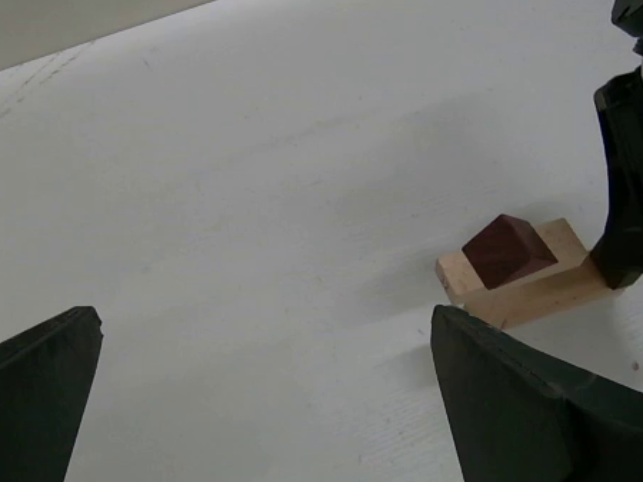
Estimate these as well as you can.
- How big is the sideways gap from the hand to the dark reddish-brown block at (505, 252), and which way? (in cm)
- 12.1 cm right to line up with the dark reddish-brown block at (505, 252).
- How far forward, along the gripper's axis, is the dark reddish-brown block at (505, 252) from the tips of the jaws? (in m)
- Around 0.101 m forward.
